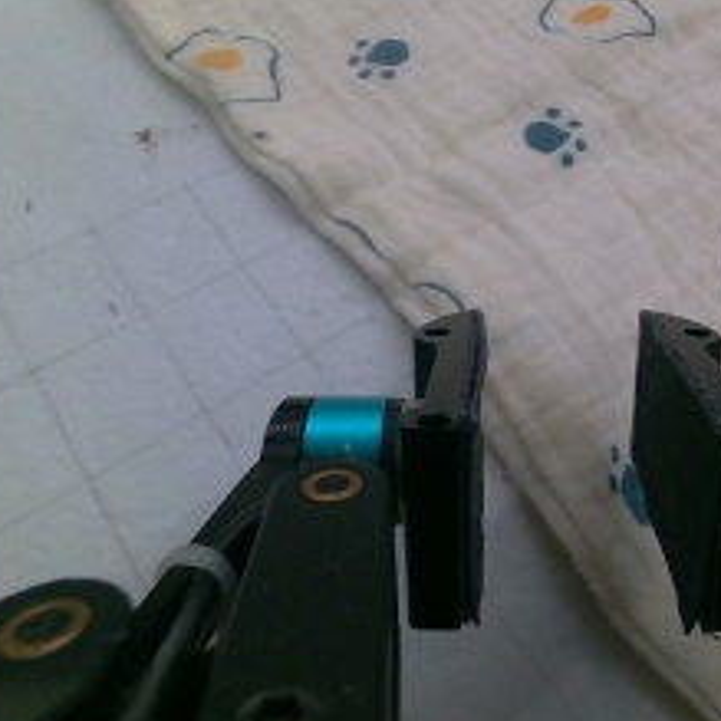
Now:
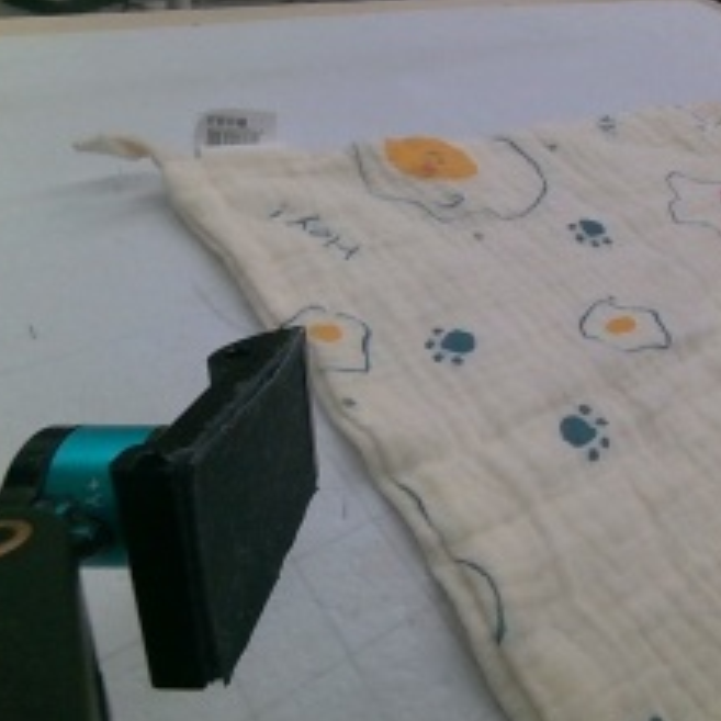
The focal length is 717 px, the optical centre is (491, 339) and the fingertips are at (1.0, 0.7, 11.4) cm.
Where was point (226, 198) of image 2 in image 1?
out of view
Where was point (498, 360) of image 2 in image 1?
[440, 68]
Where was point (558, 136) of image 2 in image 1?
out of view
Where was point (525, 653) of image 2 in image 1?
[501, 362]
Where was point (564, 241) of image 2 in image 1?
out of view
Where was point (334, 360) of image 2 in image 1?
[235, 91]
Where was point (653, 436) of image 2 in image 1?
[639, 134]
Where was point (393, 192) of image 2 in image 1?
out of view
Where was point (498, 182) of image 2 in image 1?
out of view
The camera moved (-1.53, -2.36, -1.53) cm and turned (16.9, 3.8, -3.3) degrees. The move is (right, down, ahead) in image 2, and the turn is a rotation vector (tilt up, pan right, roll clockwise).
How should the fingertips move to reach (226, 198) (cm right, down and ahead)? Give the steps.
Same point in image 1: out of view, so can't triangulate
Depth: about 24.4 cm
Right of the camera = (x - centre x) * depth / focal length = (226 - 491) * 24.4 / 717 = -9.0 cm
Down from the camera = (y - centre y) * depth / focal length = (198 - 339) * 24.4 / 717 = -4.8 cm
From the fingertips = (right, down, depth) - fingertips = (-9.0, -4.8, 24.4) - (1.0, 0.7, 11.4) = (-10.0, -5.5, 13.0) cm
Between the fingers? no
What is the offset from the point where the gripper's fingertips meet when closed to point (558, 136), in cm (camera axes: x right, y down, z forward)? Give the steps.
Same point in image 1: out of view, so can't triangulate
Depth: about 32.9 cm
Right of the camera = (x - centre x) * depth / focal length = (558 - 491) * 32.9 / 717 = 3.1 cm
Down from the camera = (y - centre y) * depth / focal length = (136 - 339) * 32.9 / 717 = -9.3 cm
From the fingertips = (right, down, depth) - fingertips = (3.1, -9.3, 32.9) - (1.0, 0.7, 11.4) = (2.1, -10.0, 21.5) cm
Between the fingers? no
